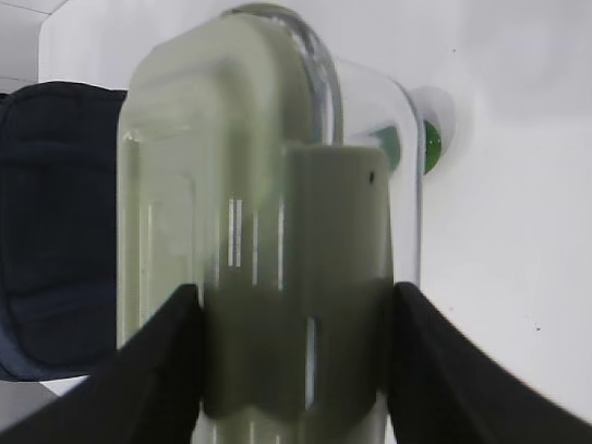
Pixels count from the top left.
<question>Looking at this photo, what's the depth of the lid clip at (297, 336)? Reply in plain English.</question>
<answer>9.9 centimeters.</answer>
<question>In this image, which is closer: pixel (296, 306) or pixel (582, 40)? Reply in plain English.</question>
<answer>That's pixel (296, 306).</answer>
<question>Of pixel (488, 266) and pixel (361, 62), which lies nearer to the camera? Reply in plain English.</question>
<answer>Pixel (488, 266) sits closer.</answer>
